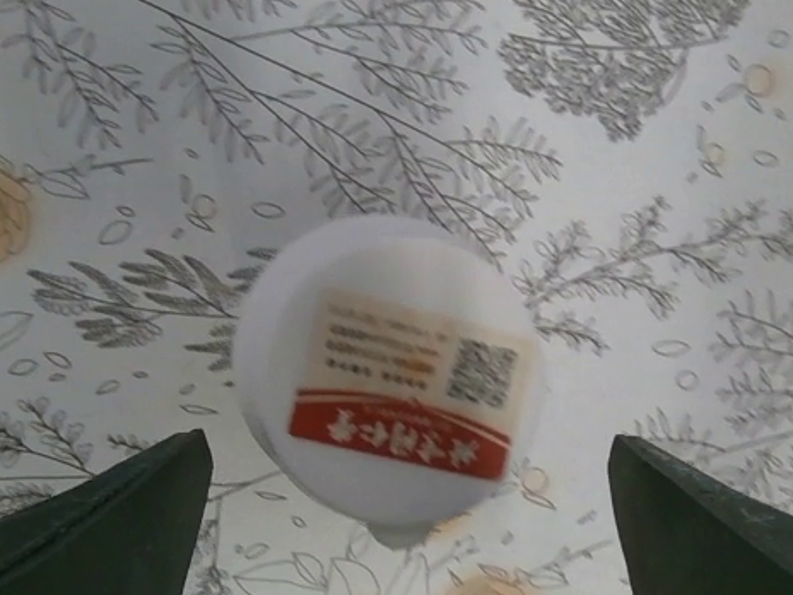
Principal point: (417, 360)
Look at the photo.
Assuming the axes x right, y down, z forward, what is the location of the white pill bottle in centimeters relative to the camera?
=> [-0.4, -0.2, 9.7]
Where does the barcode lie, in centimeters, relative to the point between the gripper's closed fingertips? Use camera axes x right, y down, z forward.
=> [1.1, -1.6, -5.0]
